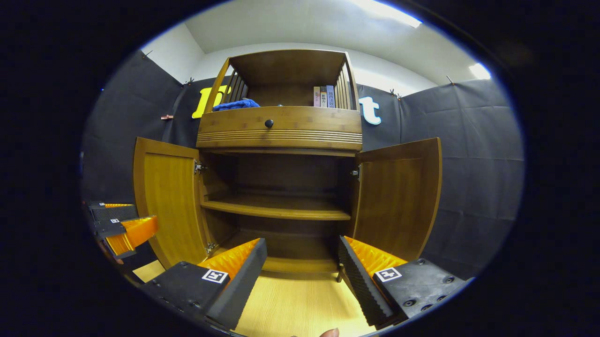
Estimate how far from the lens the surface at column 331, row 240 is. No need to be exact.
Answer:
0.76 meters.
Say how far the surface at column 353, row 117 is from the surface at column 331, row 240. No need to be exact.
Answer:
0.72 meters.
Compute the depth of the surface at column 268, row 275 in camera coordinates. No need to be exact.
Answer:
0.52 meters.
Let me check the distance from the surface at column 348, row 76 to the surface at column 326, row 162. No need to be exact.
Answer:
0.53 meters.
